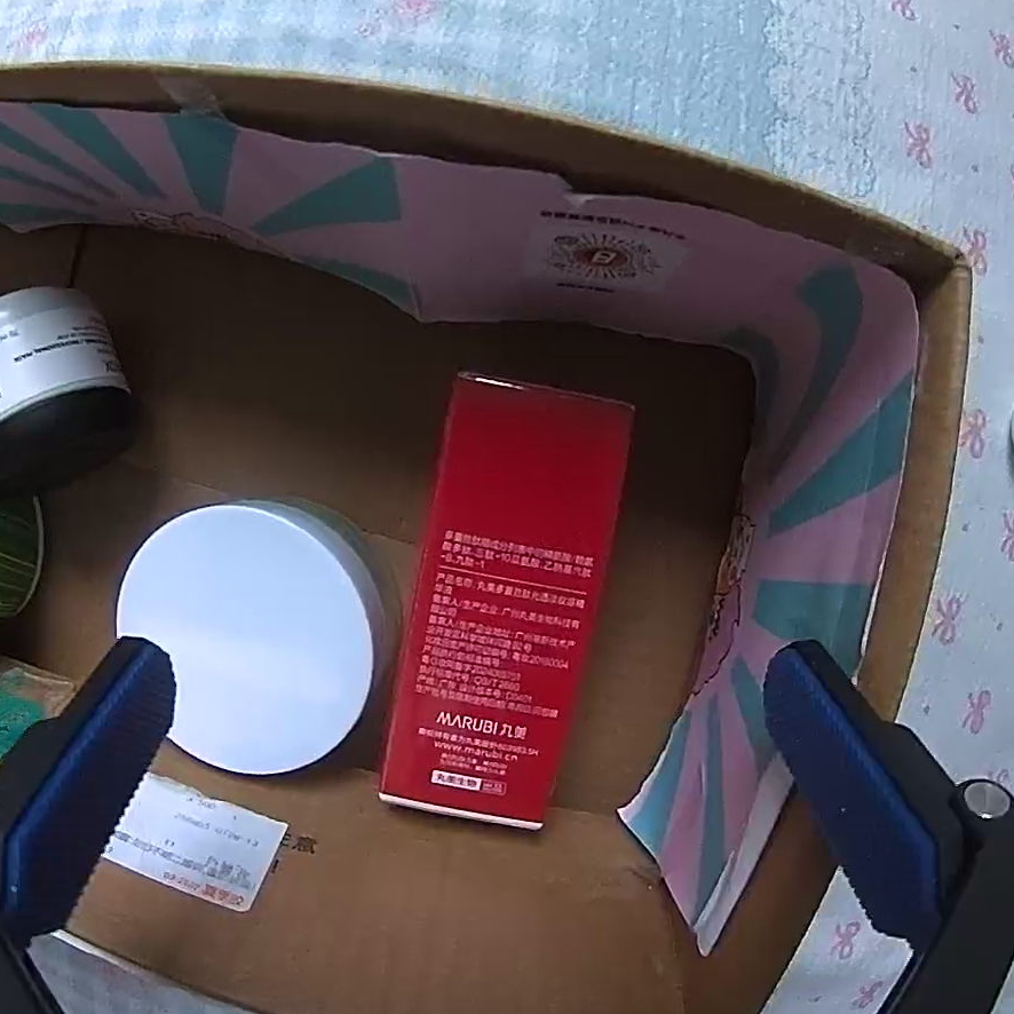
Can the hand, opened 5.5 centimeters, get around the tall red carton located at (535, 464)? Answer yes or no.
yes
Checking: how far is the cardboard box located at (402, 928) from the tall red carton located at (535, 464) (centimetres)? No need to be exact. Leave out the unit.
11
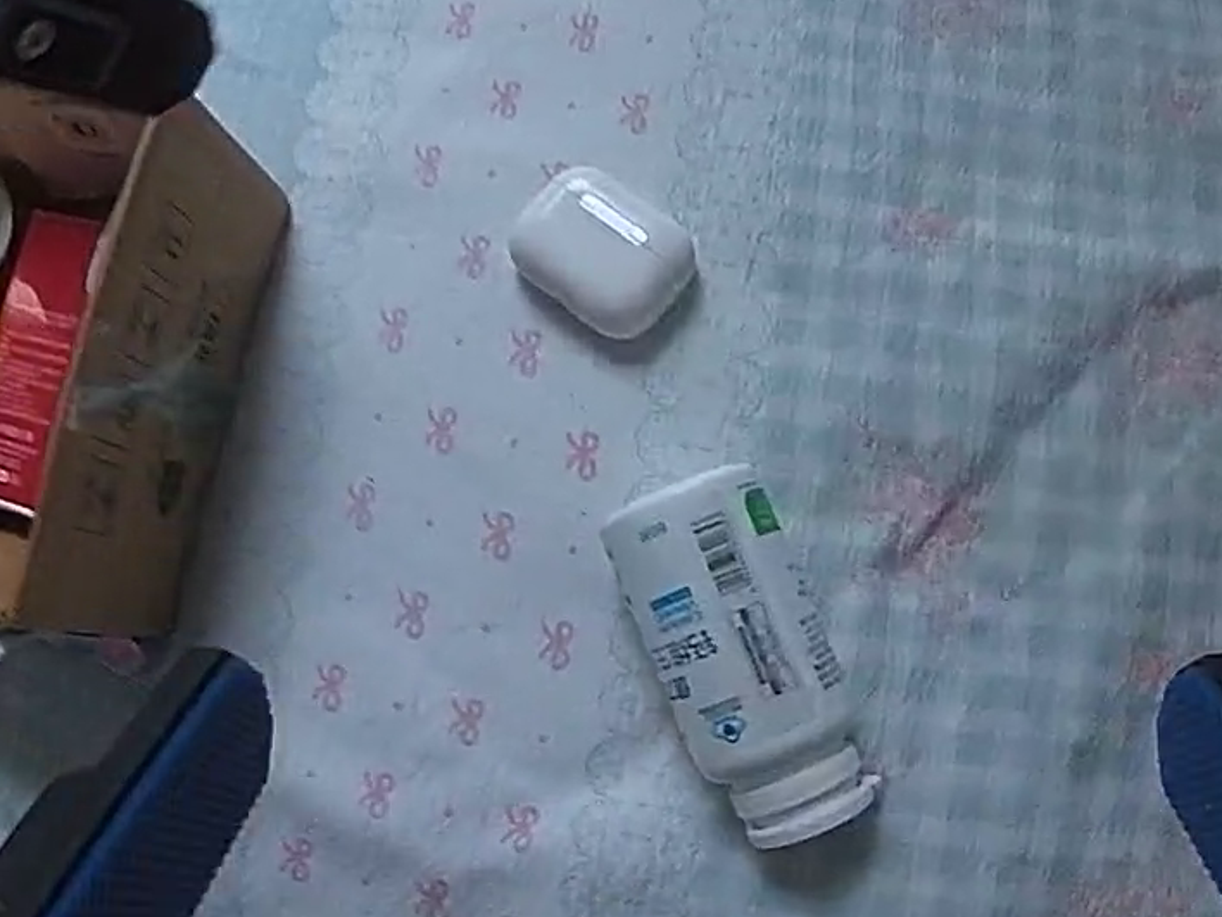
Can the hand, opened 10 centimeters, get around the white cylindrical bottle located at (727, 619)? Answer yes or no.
yes
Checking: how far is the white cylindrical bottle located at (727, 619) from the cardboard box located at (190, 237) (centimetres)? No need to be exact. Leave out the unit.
20
